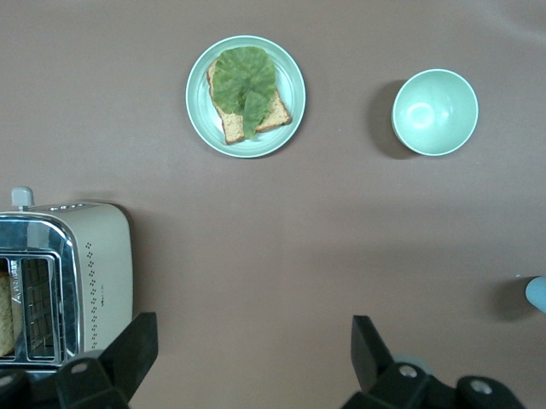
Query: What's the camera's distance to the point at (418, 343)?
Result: The point at (418, 343) sits about 614mm away.
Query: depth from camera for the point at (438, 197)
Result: That's 585mm.
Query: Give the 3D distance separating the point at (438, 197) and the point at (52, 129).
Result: It's about 694mm.
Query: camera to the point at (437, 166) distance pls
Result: 579mm.
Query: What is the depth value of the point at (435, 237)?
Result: Around 592mm.
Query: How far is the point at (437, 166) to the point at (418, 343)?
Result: Close to 330mm.
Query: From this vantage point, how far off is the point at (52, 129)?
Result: About 577mm.
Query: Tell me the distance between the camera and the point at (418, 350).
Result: Roughly 615mm.
